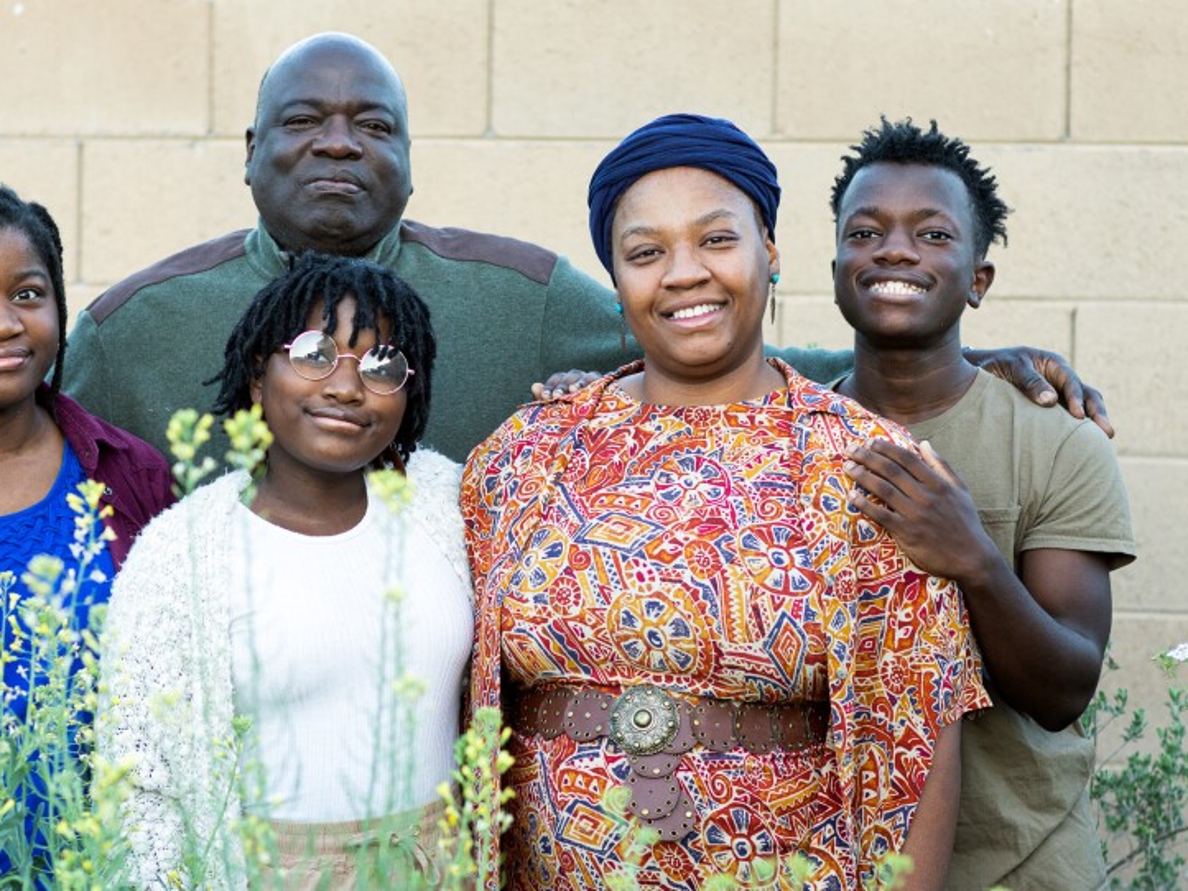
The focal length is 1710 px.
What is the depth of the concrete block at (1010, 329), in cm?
522.7
